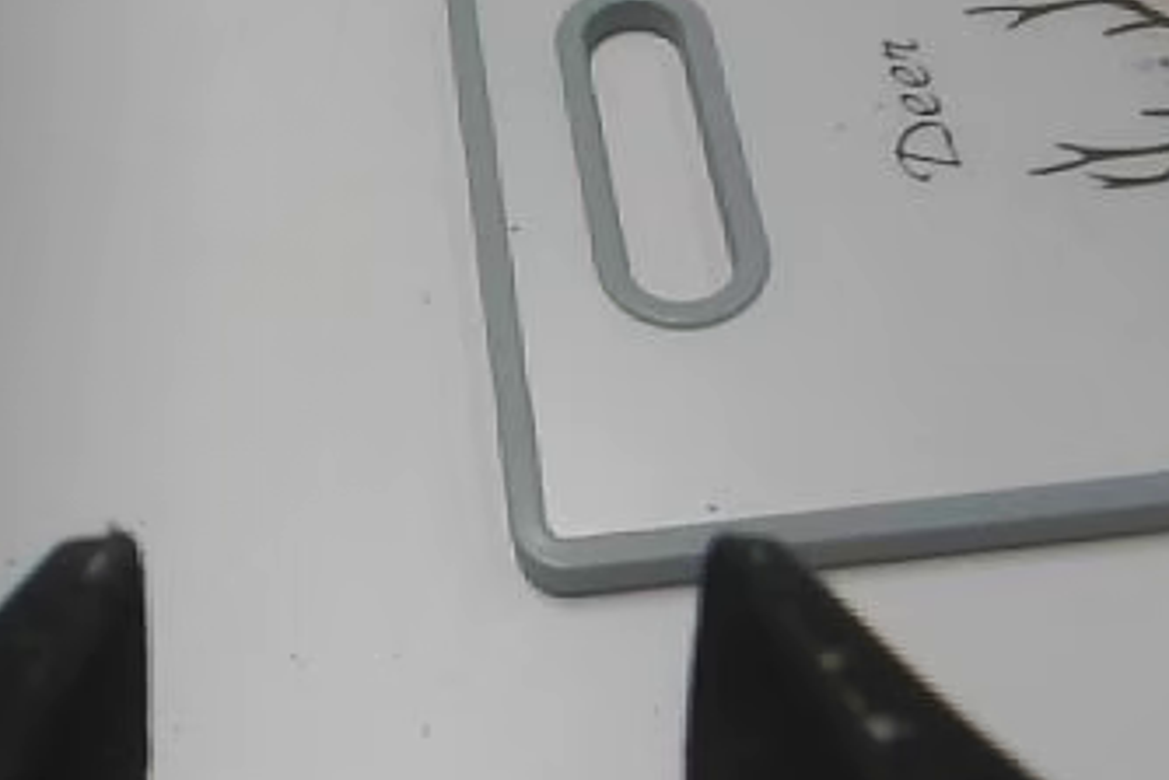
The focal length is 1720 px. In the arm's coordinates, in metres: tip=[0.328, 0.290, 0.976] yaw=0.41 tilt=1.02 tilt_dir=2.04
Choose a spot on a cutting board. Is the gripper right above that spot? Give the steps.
Cutting board: pixel (1093, 201)
Where the gripper would land: below the picture
Gap right in the picture ~ 0.139 m
Gap up in the picture ~ 0.198 m
Picture right, in the arm's axes = (cos(yaw), sin(yaw)) = (cos(0.41), sin(0.41)) = (0.917, 0.399)
Picture up, in the arm's axes = (-sin(yaw), cos(yaw)) = (-0.399, 0.917)
Move = gap right * picture right + gap up * picture up = 0.139 * (0.917, 0.399) + 0.198 * (-0.399, 0.917) = (0.048, 0.237) m
New position = tip + move = (0.328, 0.290) + (0.048, 0.237) = (0.376, 0.527) m
Length of the move = sqrt(0.048**2 + 0.237**2) = 0.242 m
Lined up (within 0.02 m)? 0.242 >= 0.02, so no
